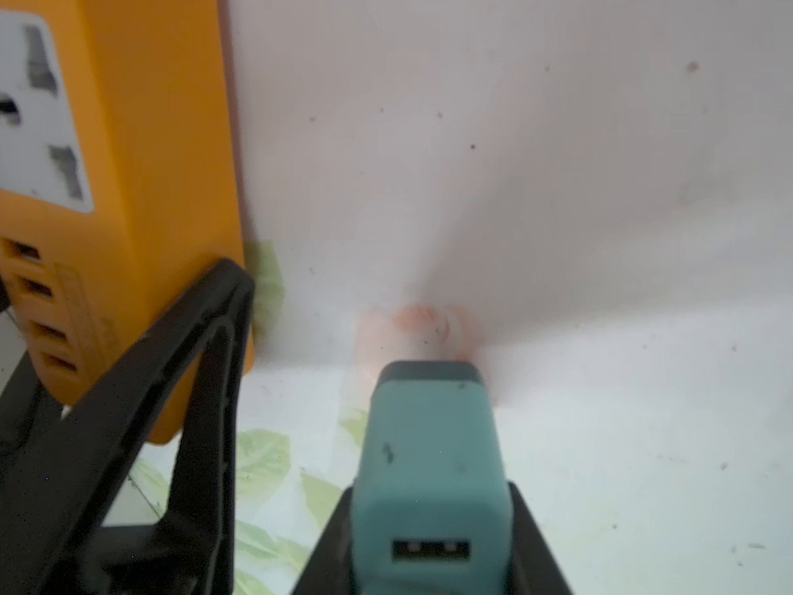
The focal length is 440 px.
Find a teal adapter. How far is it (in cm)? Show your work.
Position in the image: (433, 510)
Endpoints: (352, 494), (510, 494)
Size in the image = 510 - 352 = 158 px
Actual size ~ 2.7 cm
Depth = focal length * actual size / size in the image = 440 * 2.7 / 158 = 7.5 cm
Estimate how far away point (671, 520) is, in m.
0.135
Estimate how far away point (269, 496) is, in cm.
18.2
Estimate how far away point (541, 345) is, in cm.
12.1
